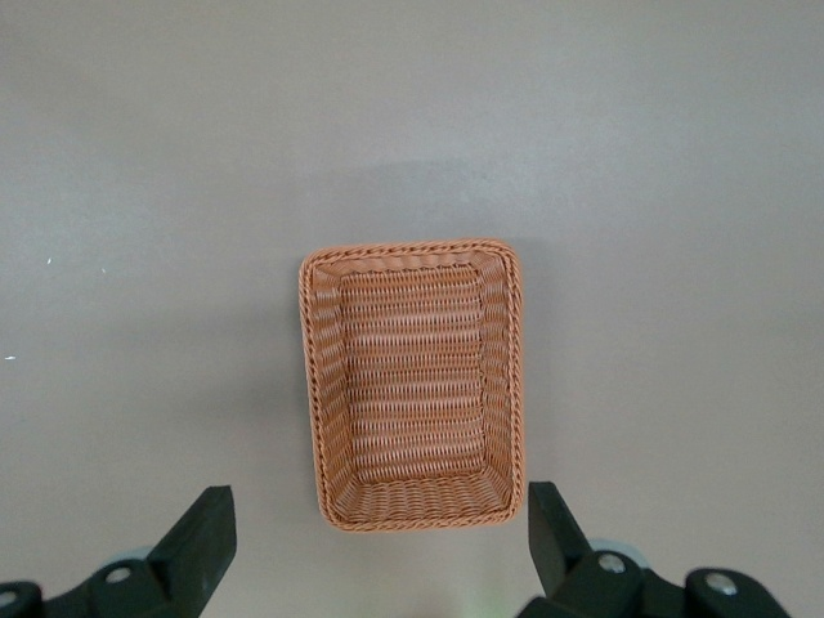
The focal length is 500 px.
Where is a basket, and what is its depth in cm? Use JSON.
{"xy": [413, 325], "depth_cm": 61.5}
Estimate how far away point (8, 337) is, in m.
0.622
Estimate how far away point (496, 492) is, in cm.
62.1
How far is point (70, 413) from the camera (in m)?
0.637
